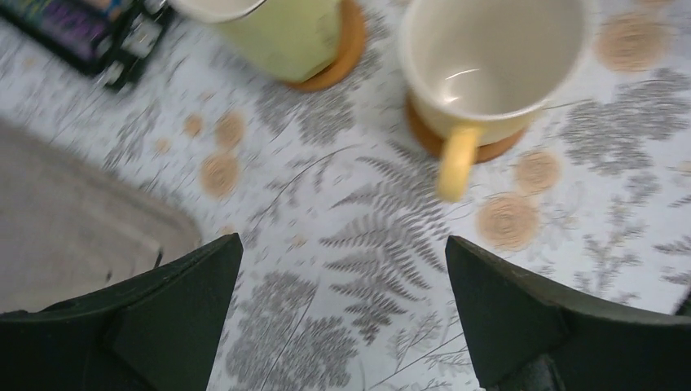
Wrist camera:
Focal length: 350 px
Prompt: How big is the gap between the gripper tips and the yellow cup at x=476, y=105?
a. 4.6cm b. 2.4cm c. 8.6cm d. 16.3cm
Response: d

Prompt: How big is the gap between the gripper tips and the metal tray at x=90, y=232?
a. 56.6cm b. 31.5cm
Response: b

Prompt: How big is the gap between the gripper tips and the orange-brown coaster at x=354, y=28?
a. 43.8cm b. 9.4cm c. 20.3cm d. 4.3cm
Response: c

